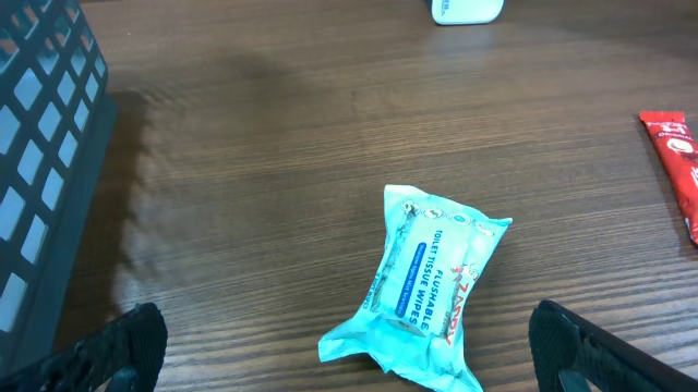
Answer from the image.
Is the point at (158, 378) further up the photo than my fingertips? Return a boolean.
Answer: False
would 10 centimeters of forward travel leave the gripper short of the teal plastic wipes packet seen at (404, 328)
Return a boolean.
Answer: False
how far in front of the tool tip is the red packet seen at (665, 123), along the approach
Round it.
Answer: 24 centimeters
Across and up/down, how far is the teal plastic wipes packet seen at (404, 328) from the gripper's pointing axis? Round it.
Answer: Right 3 centimeters, down 6 centimeters
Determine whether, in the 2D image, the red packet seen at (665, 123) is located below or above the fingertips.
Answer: Above
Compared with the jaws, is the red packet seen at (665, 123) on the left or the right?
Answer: Right
